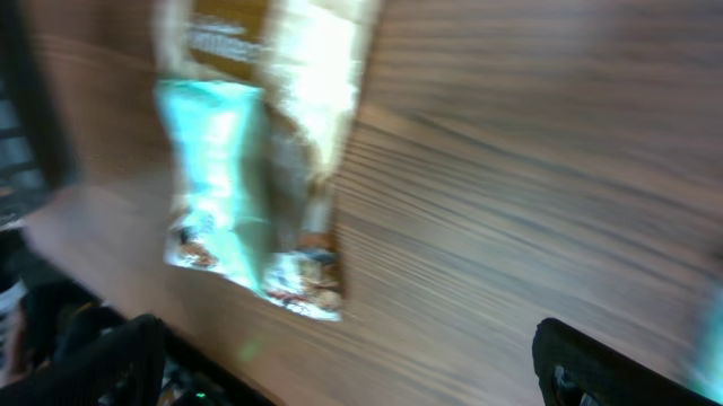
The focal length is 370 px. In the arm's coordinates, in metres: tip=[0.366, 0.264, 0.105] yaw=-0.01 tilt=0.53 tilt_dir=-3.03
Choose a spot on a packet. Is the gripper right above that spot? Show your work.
Packet: at (260, 58)
Where the gripper would land: (472, 180)
Offset right in the image ~ -0.105 m
Offset up in the image ~ 0.053 m
Image right, in the arm's axes = (cos(yaw), sin(yaw)) = (cos(-0.01), sin(-0.01)) = (1.000, -0.010)
Image up, in the arm's axes = (-sin(yaw), cos(yaw)) = (0.010, 1.000)
Move = offset right * image right + offset up * image up = -0.105 * (1.000, -0.010) + 0.053 * (0.010, 1.000) = (-0.104, 0.054) m
New position = tip + move = (0.366, 0.264) + (-0.104, 0.054) = (0.262, 0.318) m
Distance to move = sqrt((-0.104)**2 + 0.054**2) = 0.117 m
Lined up (within 0.02 m)? 0.117 >= 0.02, so no
